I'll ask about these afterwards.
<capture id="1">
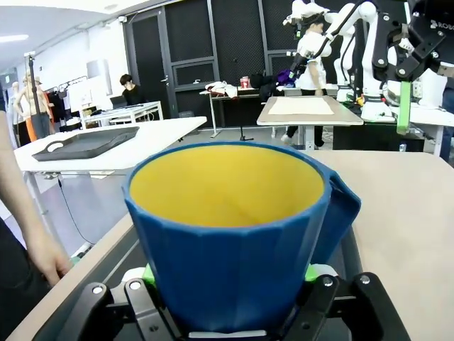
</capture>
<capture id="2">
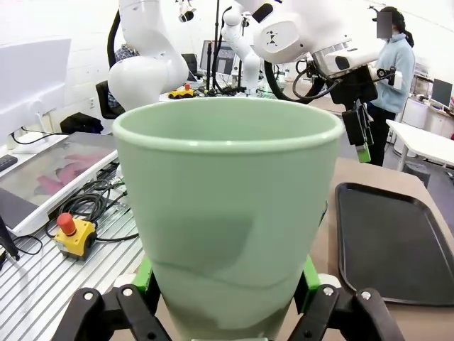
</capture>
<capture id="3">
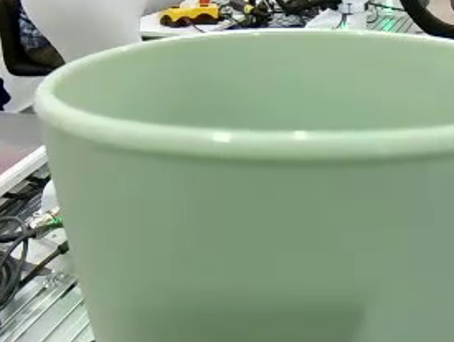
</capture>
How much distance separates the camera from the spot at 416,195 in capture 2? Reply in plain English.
Looking through the camera, the spot at 416,195 in capture 2 is about 56.8 centimeters away.
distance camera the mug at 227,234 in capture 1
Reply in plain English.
The estimated depth of the mug at 227,234 in capture 1 from the camera is 6.1 centimeters.
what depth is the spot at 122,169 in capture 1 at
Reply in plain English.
The distance between the lens and the spot at 122,169 in capture 1 is 62.2 centimeters.
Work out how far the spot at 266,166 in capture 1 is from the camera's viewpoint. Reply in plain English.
The camera sees the spot at 266,166 in capture 1 at a depth of 12.4 centimeters.
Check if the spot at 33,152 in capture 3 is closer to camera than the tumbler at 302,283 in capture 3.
No.
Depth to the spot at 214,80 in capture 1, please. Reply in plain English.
The spot at 214,80 in capture 1 is at a depth of 450.1 centimeters.
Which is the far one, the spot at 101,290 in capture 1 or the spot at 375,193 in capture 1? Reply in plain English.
Measured from the camera, the farther of the spot at 101,290 in capture 1 and the spot at 375,193 in capture 1 is the spot at 375,193 in capture 1.
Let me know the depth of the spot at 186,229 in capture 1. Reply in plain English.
The spot at 186,229 in capture 1 sits 6.3 centimeters from the camera.
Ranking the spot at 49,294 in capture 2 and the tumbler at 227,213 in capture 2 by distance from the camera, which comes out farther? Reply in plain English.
Between the spot at 49,294 in capture 2 and the tumbler at 227,213 in capture 2, the one lying at greater depth is the spot at 49,294 in capture 2.
